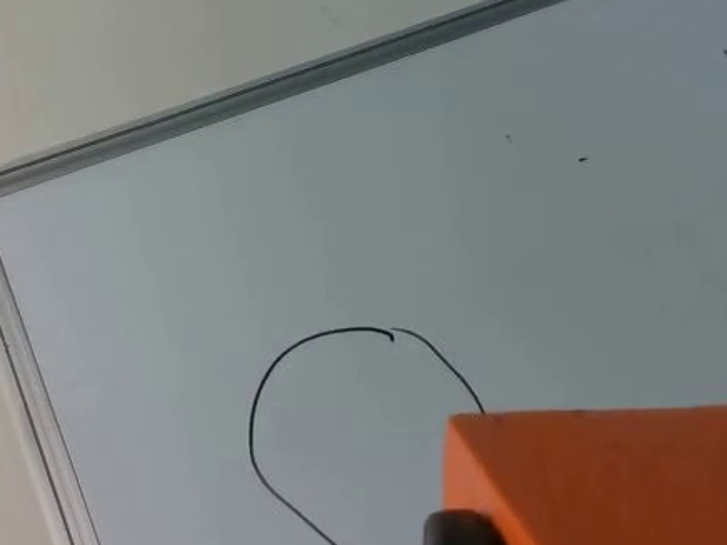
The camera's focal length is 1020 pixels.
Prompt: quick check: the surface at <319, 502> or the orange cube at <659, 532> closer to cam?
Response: The orange cube at <659, 532>, by the look of it.

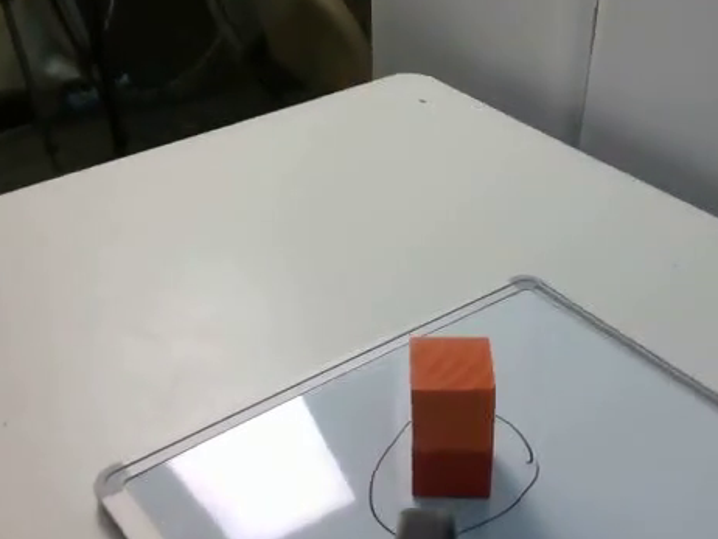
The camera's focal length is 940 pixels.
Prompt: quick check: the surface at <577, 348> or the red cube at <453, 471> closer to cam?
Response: The red cube at <453, 471>, by the look of it.

